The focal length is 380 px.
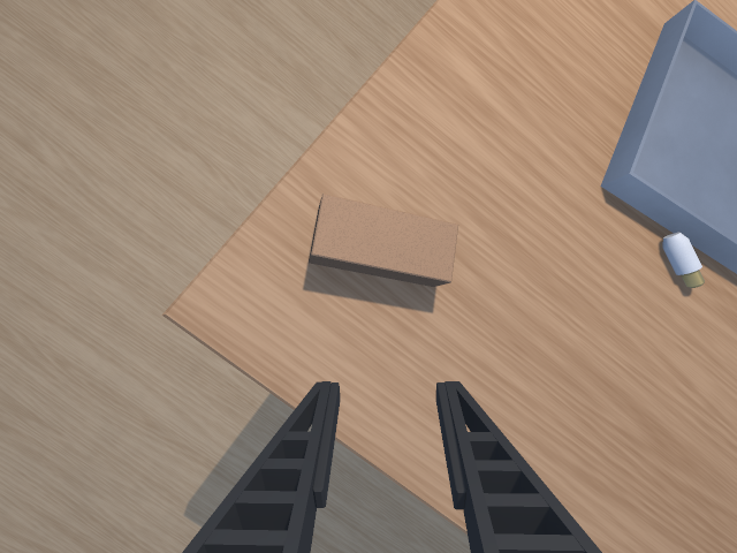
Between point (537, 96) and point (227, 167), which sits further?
point (227, 167)

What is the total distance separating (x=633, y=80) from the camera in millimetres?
336

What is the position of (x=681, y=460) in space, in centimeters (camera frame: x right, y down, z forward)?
(24.4, 14.4, 30.0)

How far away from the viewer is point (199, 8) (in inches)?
38.10

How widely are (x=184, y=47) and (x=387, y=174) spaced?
0.955 metres

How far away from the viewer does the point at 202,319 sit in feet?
0.780

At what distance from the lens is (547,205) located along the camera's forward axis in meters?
0.302

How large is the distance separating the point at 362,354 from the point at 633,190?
0.249 meters

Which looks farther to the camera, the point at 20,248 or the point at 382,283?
the point at 20,248

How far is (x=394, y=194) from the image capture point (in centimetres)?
27.5

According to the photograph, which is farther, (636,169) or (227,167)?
(227,167)

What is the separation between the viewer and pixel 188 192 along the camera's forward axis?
35.75 inches

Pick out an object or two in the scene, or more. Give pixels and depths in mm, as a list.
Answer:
- plug (683, 259): 306 mm
- box (382, 242): 236 mm

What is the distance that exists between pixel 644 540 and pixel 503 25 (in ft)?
1.354

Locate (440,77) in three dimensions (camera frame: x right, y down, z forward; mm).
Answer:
(55, -153, 295)

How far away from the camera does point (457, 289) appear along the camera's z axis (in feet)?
0.908

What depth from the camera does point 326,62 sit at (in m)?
1.023

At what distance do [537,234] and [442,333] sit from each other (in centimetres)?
11.0
